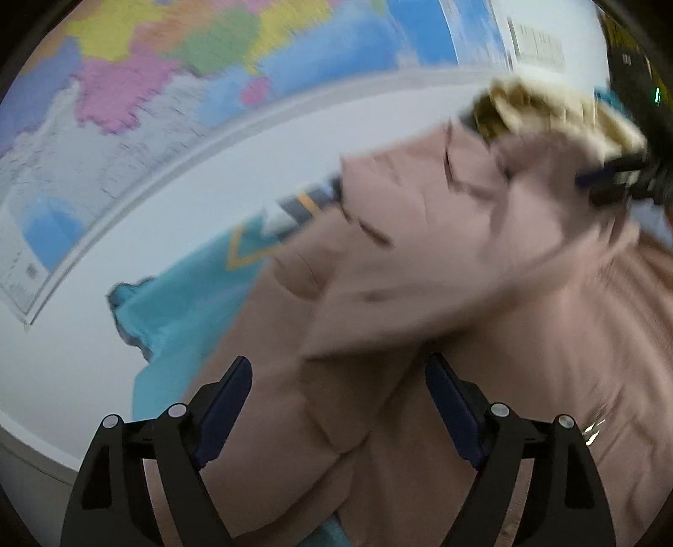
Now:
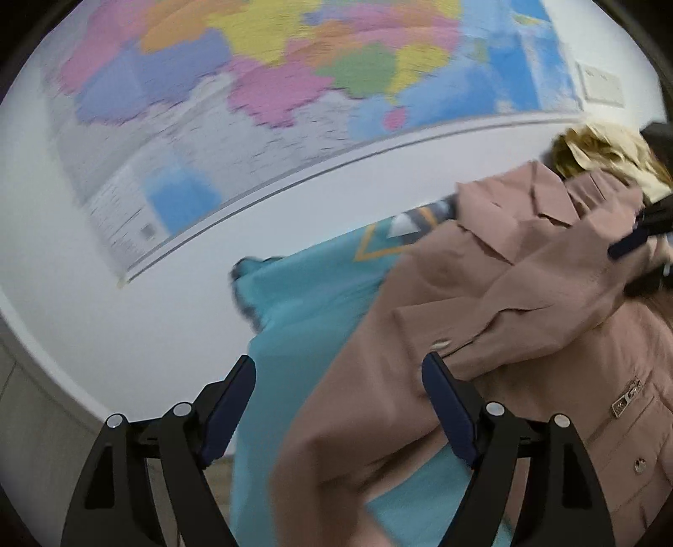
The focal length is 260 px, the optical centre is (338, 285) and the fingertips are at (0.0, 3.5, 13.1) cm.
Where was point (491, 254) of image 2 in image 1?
[384, 246]
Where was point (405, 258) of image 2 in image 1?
[266, 267]
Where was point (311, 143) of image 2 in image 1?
[159, 142]
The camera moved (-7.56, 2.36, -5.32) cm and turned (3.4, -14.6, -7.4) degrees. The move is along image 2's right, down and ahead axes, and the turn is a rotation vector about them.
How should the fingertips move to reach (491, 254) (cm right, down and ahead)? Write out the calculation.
In image 1: (384, 246)
Lens distortion: too large to triangulate
Depth ≈ 26.4 cm
Right of the camera ≈ 17.8 cm
Down from the camera ≈ -3.6 cm
Offset = (right, down, depth) - fingertips = (17.8, -3.6, 26.4) - (0.0, 3.5, 13.1) = (17.8, -7.1, 13.3) cm
Is that point where the fingertips would close? no
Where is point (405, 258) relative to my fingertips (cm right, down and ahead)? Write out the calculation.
In image 1: (266, 267)
Lens distortion: small
Corrected for the turn = (266, 267) rotated by (-3.4, 14.6, 7.4) degrees = (336, 278)
Parallax in x = 336 - 405 = -69 px
Pixels from centre = 336 - 338 = -2 px
Depth = (focal length × move right - pixels from centre × move ahead) / parallax = (260 × (-7.56) - (-2) × (-5.32)) / (-69) = (-1965.6 - 10.64) / (-69) = -1976.24 / (-69) = 28.6 cm
Right of the camera ≈ 7.6 cm
Down from the camera ≈ -3.1 cm
Offset = (right, down, depth) - fingertips = (7.6, -3.1, 28.6) - (0.0, 3.5, 13.1) = (7.6, -6.6, 15.5) cm
Is that point where the fingertips would close? no
